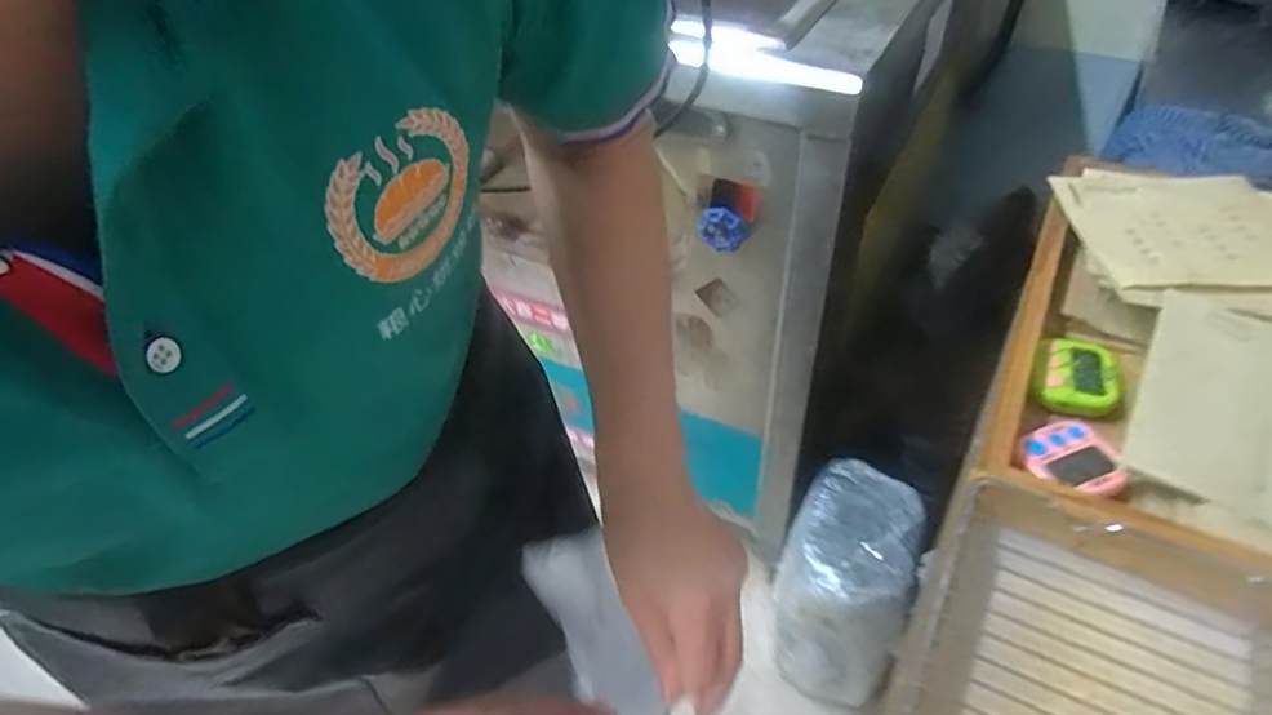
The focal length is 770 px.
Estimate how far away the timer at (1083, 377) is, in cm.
58.3
